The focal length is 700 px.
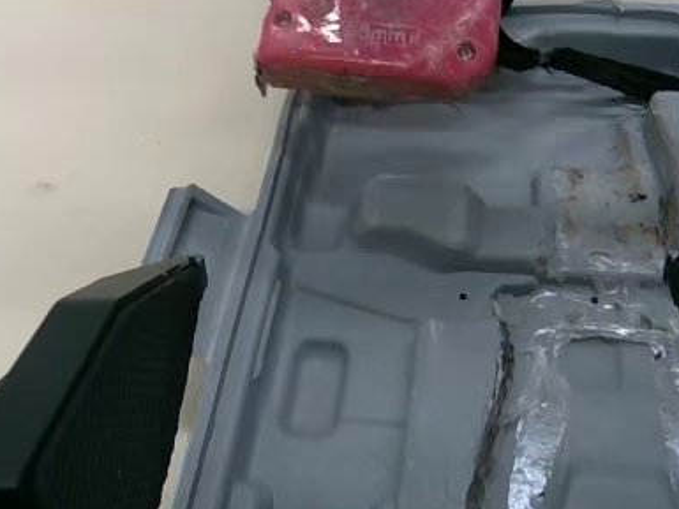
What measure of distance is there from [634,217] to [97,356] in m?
0.144

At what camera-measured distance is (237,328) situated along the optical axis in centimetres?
17.1

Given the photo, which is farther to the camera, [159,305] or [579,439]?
[579,439]

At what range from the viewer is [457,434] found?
0.492 ft

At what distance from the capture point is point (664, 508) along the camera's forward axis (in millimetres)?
135

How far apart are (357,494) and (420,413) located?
22mm

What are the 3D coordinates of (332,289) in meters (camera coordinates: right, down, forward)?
(-0.002, 0.009, 0.178)

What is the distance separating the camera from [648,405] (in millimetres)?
146

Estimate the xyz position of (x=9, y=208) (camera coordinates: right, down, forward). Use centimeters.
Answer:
(-11.3, -1.6, 24.2)

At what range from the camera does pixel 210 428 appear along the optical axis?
6.20 inches

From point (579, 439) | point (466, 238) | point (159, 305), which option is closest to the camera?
point (159, 305)

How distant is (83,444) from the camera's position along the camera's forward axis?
6.5 centimetres

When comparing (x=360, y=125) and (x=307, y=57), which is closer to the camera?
(x=307, y=57)

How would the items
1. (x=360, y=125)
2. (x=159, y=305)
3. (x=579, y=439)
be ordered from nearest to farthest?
(x=159, y=305) < (x=579, y=439) < (x=360, y=125)

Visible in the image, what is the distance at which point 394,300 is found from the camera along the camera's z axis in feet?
0.567

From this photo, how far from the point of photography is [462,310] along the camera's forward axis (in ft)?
0.549

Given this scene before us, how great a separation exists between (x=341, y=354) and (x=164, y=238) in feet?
0.163

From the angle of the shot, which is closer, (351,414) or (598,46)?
(351,414)

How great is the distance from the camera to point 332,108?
211 millimetres

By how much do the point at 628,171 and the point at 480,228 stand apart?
0.044m

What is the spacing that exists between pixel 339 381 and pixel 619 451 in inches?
2.50

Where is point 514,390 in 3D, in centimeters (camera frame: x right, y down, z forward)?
(3.9, 3.1, 15.4)

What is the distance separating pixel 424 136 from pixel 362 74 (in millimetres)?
45
